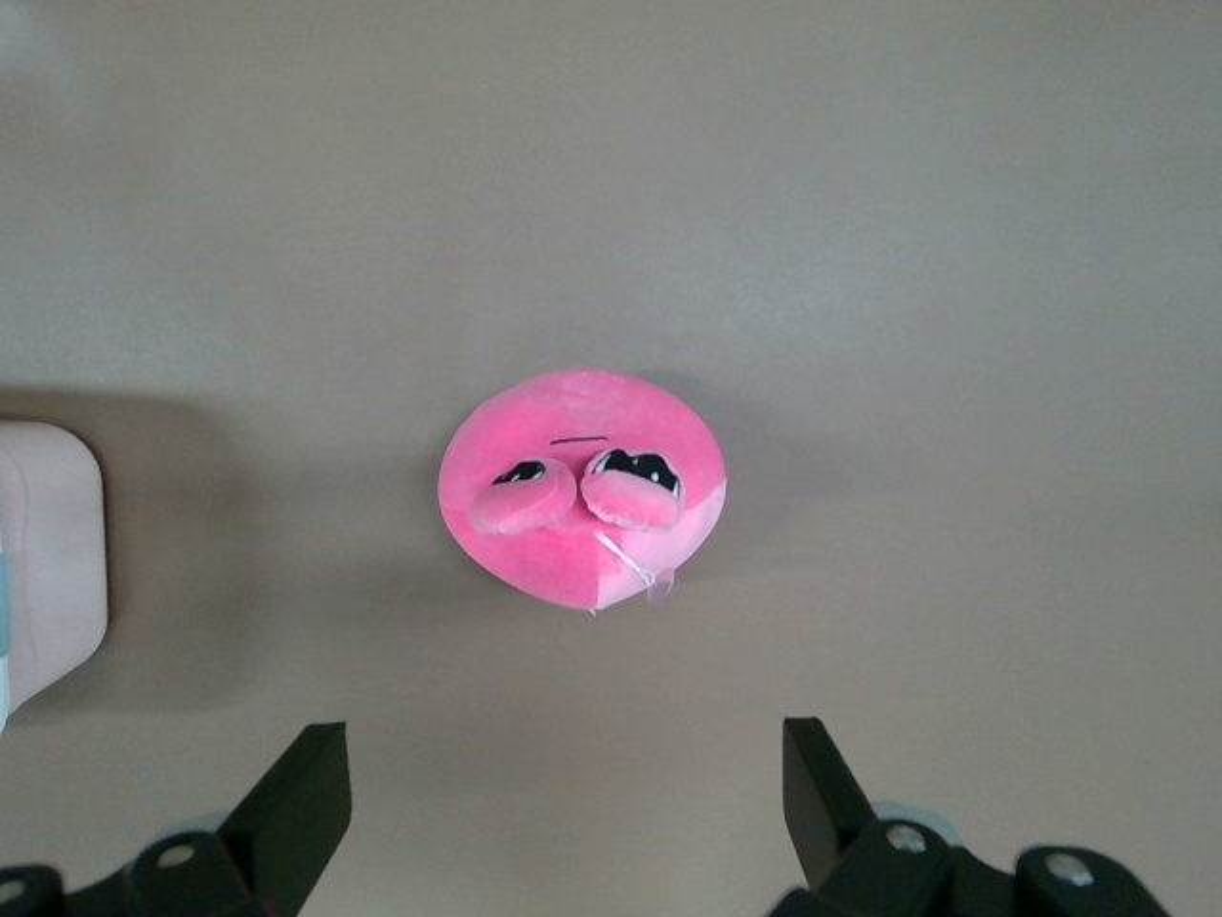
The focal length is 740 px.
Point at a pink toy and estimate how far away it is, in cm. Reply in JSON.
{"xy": [583, 478], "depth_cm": 40.6}
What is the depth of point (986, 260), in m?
0.53
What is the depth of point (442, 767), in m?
0.59
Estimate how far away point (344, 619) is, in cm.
58.1
